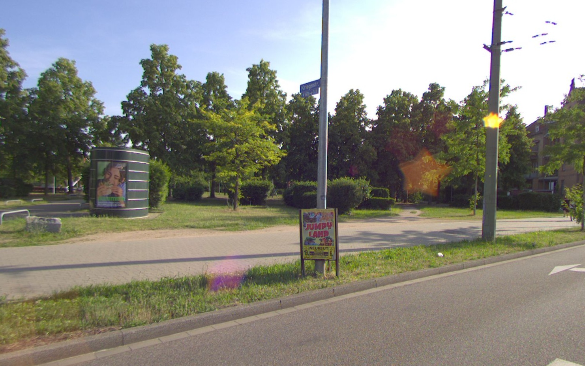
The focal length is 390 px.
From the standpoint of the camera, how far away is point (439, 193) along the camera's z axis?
51.0 m

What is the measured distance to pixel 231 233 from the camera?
11645 mm

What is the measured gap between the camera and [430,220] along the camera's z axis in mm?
19715

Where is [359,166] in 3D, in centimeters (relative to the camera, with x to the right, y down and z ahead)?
(677, -154, 3923)

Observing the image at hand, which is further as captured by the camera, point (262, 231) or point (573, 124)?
point (573, 124)

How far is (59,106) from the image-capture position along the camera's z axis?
35492 mm

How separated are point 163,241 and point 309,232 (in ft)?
14.8

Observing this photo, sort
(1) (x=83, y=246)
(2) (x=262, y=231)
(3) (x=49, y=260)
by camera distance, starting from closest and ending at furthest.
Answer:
(3) (x=49, y=260) < (1) (x=83, y=246) < (2) (x=262, y=231)

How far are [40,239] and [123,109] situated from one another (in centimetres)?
2962

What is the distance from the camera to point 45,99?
34.7 m

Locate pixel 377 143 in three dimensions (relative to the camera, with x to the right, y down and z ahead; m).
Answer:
(8.77, -3.94, 40.56)

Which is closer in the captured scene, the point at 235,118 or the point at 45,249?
the point at 45,249

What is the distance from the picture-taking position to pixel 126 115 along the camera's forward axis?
1460 inches

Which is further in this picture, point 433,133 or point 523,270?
point 433,133

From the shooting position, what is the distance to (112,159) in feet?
49.9

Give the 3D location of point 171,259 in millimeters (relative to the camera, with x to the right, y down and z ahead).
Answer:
(-2368, 1439, 7659)

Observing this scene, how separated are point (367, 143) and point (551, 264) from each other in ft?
107

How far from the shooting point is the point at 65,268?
649 centimetres

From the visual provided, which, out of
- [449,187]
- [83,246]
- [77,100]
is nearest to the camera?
[83,246]

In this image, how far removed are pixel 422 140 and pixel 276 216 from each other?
29403 millimetres

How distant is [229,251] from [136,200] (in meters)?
8.85

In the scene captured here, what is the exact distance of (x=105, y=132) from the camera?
3698 cm

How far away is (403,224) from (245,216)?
703cm
